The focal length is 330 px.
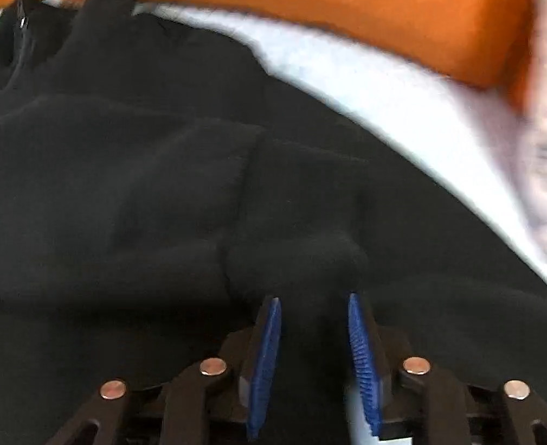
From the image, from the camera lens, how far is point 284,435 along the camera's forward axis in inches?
4.49

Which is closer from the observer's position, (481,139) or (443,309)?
(443,309)

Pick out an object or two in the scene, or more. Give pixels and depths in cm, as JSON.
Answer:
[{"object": "sweater", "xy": [100, 182], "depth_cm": 15.4}]

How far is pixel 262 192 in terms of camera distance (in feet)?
0.538

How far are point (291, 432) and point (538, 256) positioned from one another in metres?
0.241

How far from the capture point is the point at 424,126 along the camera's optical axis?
0.886ft

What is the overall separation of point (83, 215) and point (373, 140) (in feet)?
0.581

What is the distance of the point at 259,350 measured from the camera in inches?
3.29

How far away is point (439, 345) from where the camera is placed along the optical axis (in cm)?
13.2

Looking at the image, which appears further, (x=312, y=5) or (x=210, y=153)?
(x=312, y=5)

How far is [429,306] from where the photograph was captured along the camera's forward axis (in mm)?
143

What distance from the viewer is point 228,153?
173mm

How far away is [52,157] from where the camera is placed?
0.508 ft

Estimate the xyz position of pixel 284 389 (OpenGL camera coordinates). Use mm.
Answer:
(3, -67, -124)

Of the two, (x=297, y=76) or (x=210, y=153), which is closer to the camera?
(x=210, y=153)

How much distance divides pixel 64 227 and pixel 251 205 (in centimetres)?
9.4

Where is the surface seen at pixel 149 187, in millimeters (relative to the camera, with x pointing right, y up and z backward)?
(-61, 17, -156)

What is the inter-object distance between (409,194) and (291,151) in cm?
7.4
